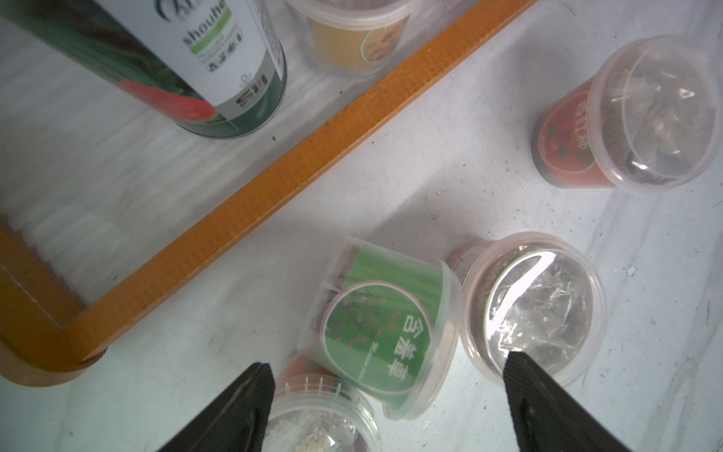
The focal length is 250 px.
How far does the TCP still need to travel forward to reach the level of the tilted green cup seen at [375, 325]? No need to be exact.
Approx. 2 cm.

